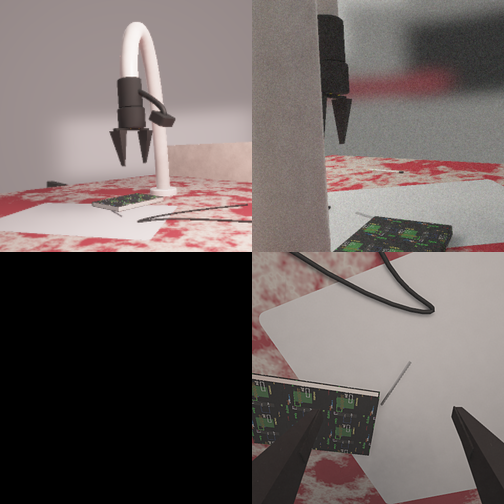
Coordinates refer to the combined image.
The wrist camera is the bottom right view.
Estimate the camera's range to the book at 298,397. 25.7 cm
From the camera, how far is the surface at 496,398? 25.4 cm
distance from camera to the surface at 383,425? 29.2 cm
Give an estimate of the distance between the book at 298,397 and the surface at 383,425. 12.5 cm
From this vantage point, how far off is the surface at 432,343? 22.0 cm
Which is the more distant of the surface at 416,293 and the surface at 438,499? the surface at 438,499
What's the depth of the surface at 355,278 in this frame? 19.2 cm
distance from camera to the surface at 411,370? 24.1 cm
